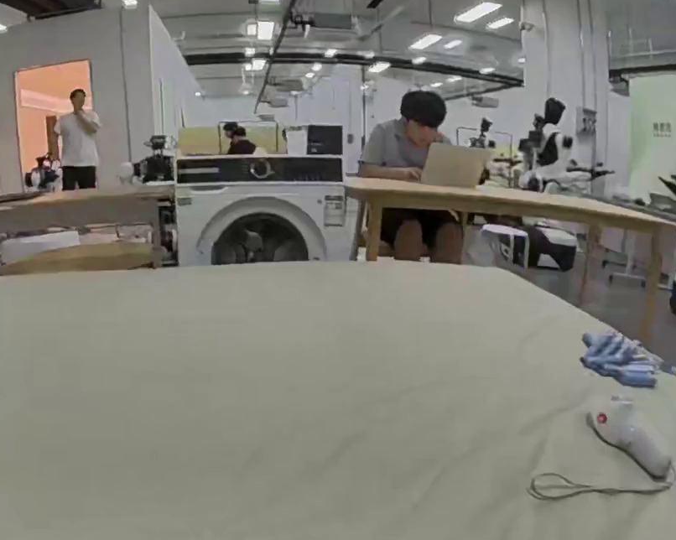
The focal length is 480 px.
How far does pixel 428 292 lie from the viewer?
1.033 metres

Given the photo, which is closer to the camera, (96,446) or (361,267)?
(96,446)

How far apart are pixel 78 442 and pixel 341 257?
54.88 inches

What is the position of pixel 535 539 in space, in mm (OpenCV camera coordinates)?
(172, 199, 328)

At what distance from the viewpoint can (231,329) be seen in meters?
0.733

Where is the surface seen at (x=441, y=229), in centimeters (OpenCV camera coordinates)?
(52.1, -20.9, 240.0)

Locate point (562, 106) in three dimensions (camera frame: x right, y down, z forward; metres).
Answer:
(2.154, -1.548, 4.151)

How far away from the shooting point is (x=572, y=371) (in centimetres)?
67.8

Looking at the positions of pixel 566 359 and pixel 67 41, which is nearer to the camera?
pixel 566 359

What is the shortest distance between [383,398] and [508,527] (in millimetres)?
226

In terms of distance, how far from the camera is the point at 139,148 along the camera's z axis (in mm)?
5954

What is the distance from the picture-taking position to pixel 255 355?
63.7 cm

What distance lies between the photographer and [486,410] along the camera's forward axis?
0.532 meters

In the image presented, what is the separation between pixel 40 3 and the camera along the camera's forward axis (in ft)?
15.290

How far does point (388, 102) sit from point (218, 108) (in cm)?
292.9

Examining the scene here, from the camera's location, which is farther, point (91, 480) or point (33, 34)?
point (33, 34)

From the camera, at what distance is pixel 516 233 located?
3.190m

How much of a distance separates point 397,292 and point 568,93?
655.3cm

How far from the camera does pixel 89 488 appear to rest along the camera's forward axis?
0.327 m

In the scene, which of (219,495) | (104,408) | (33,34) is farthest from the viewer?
(33,34)

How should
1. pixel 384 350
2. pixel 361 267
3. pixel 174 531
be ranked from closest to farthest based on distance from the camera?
pixel 174 531
pixel 384 350
pixel 361 267

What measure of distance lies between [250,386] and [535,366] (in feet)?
1.390

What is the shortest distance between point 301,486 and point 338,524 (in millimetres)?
54
